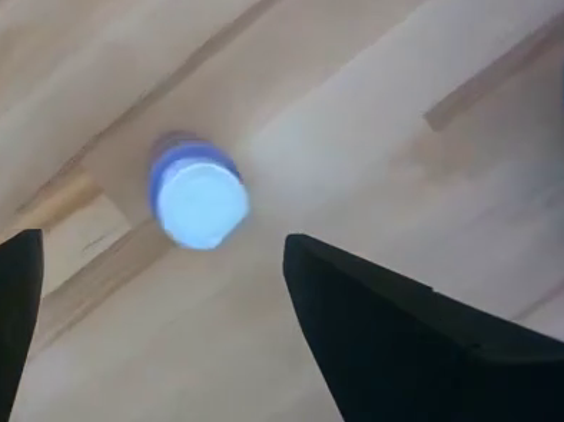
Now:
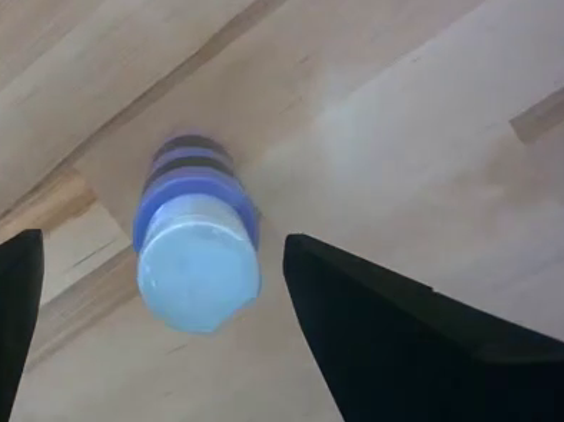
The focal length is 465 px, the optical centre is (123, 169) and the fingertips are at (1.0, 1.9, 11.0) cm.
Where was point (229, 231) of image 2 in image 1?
[226, 172]
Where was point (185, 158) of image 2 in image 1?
[179, 147]
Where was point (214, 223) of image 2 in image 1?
[214, 167]
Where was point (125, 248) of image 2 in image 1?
[128, 231]
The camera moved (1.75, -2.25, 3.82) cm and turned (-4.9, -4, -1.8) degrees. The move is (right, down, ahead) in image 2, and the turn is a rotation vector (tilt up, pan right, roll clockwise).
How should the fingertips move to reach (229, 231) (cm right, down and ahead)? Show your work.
Same point in image 1: (226, 172)
Lens distortion: small
With the camera's turn undone = (226, 172) rotated by (4.9, 4, 1.8) degrees = (261, 136)
Shift in y = 136 − 231 = -95 px
Pixels from centre = 136 − 169 = -33 px
Depth = (focal length × move down − pixels from centre × move ahead) ÷ shift = (465 × (-2.25) − (-33) × 3.82) ÷ (-95) = (-1046.25 − (-126.06)) ÷ (-95) = -920.19 ÷ (-95) = 9.7 cm
Right of the camera = (x − centre x) × depth ÷ focal length = (229 − 123) × 9.7 ÷ 465 = 2.2 cm
Down from the camera = (y − centre y) × depth ÷ focal length = (231 − 169) × 9.7 ÷ 465 = 1.3 cm
From the fingertips = (right, down, depth) − fingertips = (2.2, 1.3, 9.7) − (1.0, 1.9, 11.0) = (1.2, -0.6, -1.3) cm
Would the fingertips close on that exact spot? yes
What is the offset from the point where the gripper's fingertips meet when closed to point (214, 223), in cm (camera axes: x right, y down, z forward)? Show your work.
Same point in image 1: (214, 167)
Lens distortion: small
With the camera's turn undone = (214, 167) rotated by (4.9, 4, 1.8) degrees = (249, 130)
Shift in y = 130 − 223 = -93 px
Pixels from centre = 130 − 169 = -39 px
Depth = (focal length × move down − pixels from centre × move ahead) ÷ shift = (465 × (-2.25) − (-39) × 3.82) ÷ (-93) = (-1046.25 − (-148.98)) ÷ (-93) = -897.27 ÷ (-93) = 9.6 cm
Right of the camera = (x − centre x) × depth ÷ focal length = (214 − 123) × 9.6 ÷ 465 = 1.9 cm
Down from the camera = (y − centre y) × depth ÷ focal length = (223 − 169) × 9.6 ÷ 465 = 1.1 cm
From the fingertips = (right, down, depth) − fingertips = (1.9, 1.1, 9.6) − (1.0, 1.9, 11.0) = (0.9, -0.8, -1.4) cm
Would the fingertips close on that exact spot? maybe
